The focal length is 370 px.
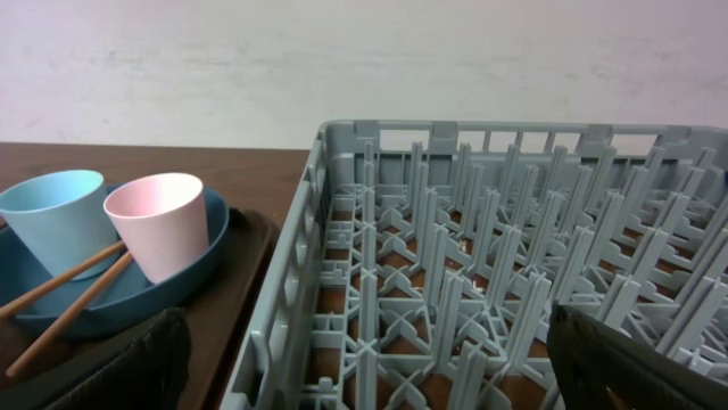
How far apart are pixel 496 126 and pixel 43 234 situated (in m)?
0.456

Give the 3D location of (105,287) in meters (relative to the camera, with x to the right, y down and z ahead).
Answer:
(-0.211, 0.069, 0.302)

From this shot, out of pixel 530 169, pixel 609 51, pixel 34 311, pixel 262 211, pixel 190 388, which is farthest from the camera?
pixel 609 51

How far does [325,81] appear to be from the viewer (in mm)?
556

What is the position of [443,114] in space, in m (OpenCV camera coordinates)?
(0.128, -0.137, 0.570)

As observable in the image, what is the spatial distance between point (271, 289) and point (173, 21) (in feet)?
1.636

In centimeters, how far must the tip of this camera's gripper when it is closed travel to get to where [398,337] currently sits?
20.4

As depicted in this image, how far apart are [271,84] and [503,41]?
1.126 ft

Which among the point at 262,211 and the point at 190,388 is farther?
the point at 262,211

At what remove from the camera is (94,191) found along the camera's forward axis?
31.3 cm

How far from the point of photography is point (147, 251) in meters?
0.300

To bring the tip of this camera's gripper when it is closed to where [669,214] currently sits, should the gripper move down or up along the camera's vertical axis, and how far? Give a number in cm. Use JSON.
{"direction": "up", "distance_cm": 2.5}

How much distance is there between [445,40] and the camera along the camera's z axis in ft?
1.701

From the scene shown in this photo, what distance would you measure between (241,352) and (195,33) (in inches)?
20.37

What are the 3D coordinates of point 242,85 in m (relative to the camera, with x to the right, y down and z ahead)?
(-0.181, -0.181, 0.567)

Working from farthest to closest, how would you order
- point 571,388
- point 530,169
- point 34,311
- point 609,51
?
point 609,51, point 530,169, point 34,311, point 571,388

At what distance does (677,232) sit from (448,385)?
34.4 centimetres

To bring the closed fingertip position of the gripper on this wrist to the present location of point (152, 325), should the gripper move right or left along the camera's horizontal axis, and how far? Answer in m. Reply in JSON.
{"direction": "left", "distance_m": 0.046}

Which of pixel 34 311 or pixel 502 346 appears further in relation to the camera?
pixel 34 311

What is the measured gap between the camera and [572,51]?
1.692ft

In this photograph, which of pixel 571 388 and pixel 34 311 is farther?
pixel 34 311

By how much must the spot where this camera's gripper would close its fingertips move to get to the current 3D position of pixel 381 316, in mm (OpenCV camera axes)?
(17, 56, 203)

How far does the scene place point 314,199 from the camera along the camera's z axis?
1.089ft

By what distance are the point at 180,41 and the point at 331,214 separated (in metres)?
0.362

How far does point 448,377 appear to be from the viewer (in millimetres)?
258

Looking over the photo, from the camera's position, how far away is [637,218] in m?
0.407

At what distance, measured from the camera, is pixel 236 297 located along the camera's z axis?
0.322m
